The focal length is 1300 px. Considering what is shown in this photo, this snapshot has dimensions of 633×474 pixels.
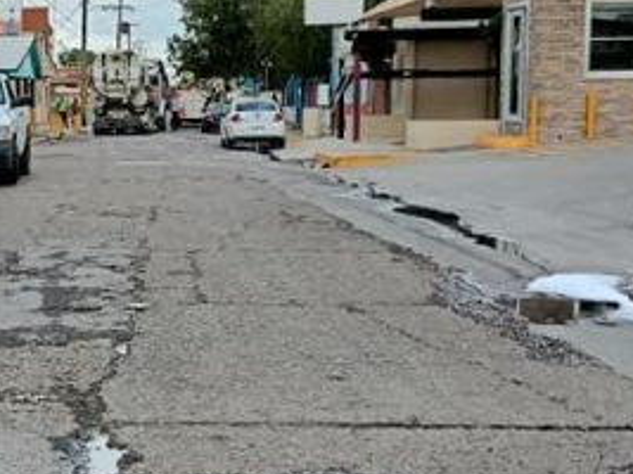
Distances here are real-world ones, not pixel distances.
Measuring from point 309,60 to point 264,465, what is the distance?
172 ft

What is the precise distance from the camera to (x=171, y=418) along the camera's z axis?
625cm

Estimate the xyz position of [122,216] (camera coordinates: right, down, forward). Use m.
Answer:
(-2.38, -0.25, 15.82)

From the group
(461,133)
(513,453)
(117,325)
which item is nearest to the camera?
(513,453)

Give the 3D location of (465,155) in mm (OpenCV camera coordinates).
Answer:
(2806, -1553, 25581)

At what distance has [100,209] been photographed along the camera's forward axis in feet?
55.0

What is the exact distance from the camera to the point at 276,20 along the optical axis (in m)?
57.7

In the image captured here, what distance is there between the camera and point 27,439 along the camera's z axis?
577cm

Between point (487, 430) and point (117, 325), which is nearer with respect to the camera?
point (487, 430)

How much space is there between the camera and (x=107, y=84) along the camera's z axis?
73.2m

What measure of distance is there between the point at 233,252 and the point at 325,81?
4595 cm

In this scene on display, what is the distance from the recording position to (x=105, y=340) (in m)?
8.17

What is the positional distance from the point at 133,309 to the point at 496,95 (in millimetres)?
23327

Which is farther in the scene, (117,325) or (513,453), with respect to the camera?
(117,325)

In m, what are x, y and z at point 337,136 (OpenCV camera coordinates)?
(0.59, -2.97, 38.99)

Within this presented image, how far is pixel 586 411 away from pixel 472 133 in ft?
76.7

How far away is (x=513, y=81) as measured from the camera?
28.0 meters

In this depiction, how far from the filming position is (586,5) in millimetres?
25919

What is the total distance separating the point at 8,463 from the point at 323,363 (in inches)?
102

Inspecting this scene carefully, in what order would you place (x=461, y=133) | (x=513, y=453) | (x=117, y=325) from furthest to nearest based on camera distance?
1. (x=461, y=133)
2. (x=117, y=325)
3. (x=513, y=453)

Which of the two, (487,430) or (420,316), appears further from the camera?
(420,316)

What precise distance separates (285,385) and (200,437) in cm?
117

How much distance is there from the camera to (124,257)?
1210 centimetres
